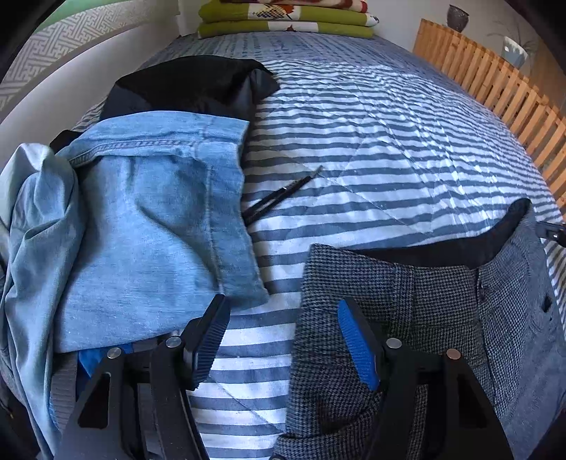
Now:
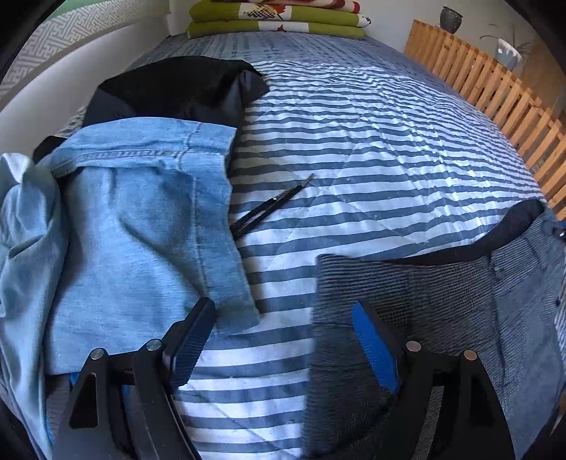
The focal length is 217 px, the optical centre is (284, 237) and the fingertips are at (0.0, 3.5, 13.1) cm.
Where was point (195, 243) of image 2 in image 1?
[208, 227]
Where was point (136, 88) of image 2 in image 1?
[151, 84]
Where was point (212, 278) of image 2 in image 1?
[223, 258]
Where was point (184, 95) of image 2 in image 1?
[197, 91]
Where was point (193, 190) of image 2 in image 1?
[207, 178]
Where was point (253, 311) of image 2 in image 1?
[261, 291]
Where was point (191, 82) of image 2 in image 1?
[203, 79]
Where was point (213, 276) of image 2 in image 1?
[224, 256]
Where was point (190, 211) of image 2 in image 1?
[204, 197]
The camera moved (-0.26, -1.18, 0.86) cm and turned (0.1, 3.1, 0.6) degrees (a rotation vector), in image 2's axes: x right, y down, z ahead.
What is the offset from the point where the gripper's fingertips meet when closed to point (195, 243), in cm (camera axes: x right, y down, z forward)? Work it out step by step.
In image 1: (208, 227)
Lens distortion: too large to triangulate
Estimated depth ≈ 14.8 cm
Right of the camera ≈ -6.4 cm
Down from the camera ≈ 0.5 cm
From the fingertips = (right, down, depth) − fingertips = (-6.4, 0.5, 14.8) − (0.0, 3.5, 13.1) = (-6.4, -3.0, 1.7) cm
Is that point where the fingertips would close? no
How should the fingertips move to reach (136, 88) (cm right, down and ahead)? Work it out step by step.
In image 1: (151, 84)
Lens distortion: too large to triangulate
Estimated depth ≈ 14.2 cm
Right of the camera ≈ -15.2 cm
Down from the camera ≈ -15.2 cm
From the fingertips = (right, down, depth) − fingertips = (-15.2, -15.2, 14.2) − (0.0, 3.5, 13.1) = (-15.2, -18.7, 1.1) cm
Is that point where the fingertips would close? no
